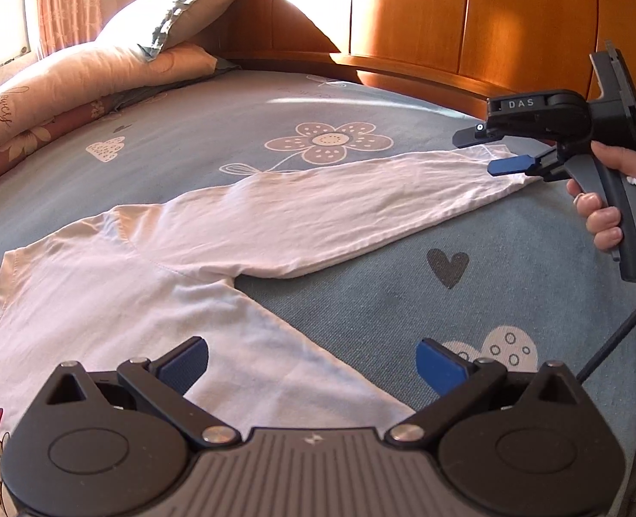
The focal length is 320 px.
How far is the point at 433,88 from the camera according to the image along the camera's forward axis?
1.803ft

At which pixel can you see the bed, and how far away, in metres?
(360,285), 0.217 metres

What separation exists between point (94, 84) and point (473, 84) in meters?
0.820

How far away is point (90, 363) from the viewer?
16.1 cm

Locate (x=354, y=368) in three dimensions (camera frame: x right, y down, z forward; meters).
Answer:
(0.021, 0.062, 0.172)

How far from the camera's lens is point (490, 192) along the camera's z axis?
11.80 inches

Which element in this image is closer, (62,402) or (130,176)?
(62,402)

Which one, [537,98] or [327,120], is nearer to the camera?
[537,98]

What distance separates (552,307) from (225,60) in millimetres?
1034

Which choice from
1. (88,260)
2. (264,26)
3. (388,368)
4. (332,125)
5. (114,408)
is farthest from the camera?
(264,26)

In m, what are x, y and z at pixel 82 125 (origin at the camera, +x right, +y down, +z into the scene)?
(-0.594, -0.341, 0.595)

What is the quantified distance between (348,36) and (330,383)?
72.6 centimetres

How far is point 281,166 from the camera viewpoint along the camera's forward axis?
1.141 ft

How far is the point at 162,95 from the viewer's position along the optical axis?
0.677 metres

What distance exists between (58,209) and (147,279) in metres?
0.228

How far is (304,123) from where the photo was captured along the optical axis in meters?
0.456

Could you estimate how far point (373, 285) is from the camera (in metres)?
0.217

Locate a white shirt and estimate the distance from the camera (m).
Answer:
(114, 301), 0.198 m

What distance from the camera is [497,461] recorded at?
0.046m
